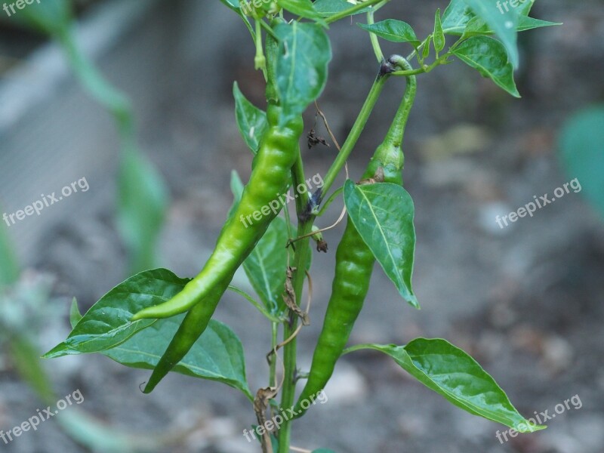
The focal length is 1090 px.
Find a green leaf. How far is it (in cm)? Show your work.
Pixel: (456, 379)
Endpoints: (358, 346), (542, 429)
Size in pixels = √((542 − 358)² + (429 − 346)²) = 202 px
Actual size ≈ 6.8 cm
Depth = focal length × actual size ÷ size in pixels = 1090 × 6.8 ÷ 202 = 36.7 cm
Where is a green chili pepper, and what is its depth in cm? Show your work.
Pixel: (233, 232)
Endpoints: (149, 392), (275, 41)
Size in pixels = √((275 − 149)² + (392 − 41)²) = 373 px
Actual size ≈ 11.7 cm
Depth = focal length × actual size ÷ size in pixels = 1090 × 11.7 ÷ 373 = 34.2 cm
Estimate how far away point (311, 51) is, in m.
0.308
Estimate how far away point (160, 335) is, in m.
0.396
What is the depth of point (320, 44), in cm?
31.0
